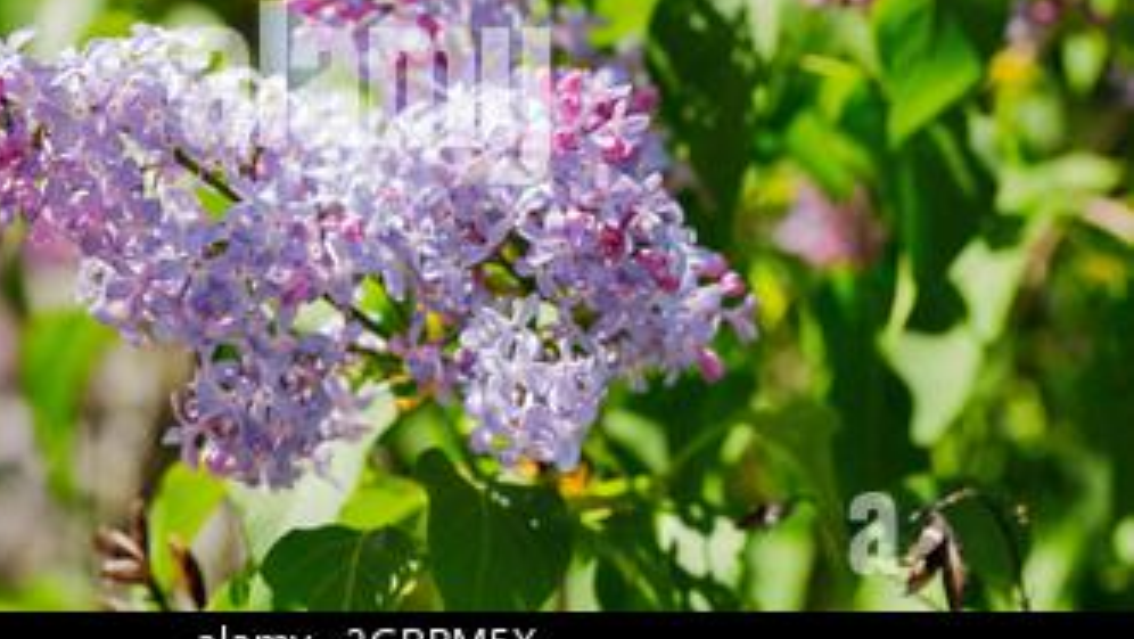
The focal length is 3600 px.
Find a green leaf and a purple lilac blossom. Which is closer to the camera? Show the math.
Green leaf: at (59, 384), depth: about 94.3 cm
Purple lilac blossom: at (329, 227), depth: about 67.4 cm
Comparison: 67.4 < 94.3
Closer to the camera: purple lilac blossom
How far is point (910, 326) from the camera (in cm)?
80.0
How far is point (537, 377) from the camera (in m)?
0.672
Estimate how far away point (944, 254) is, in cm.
79.3
